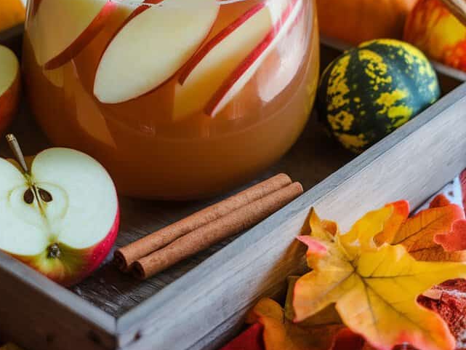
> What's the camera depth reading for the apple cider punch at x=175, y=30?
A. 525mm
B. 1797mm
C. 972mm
A
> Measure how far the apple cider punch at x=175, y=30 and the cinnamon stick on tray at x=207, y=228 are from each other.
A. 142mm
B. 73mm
B
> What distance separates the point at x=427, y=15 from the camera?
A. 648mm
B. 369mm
A
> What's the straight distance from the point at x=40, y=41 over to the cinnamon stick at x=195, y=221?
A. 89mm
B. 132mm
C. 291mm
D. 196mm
A
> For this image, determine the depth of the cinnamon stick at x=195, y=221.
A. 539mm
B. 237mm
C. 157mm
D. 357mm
A
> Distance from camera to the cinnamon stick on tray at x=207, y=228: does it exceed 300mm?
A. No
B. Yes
B
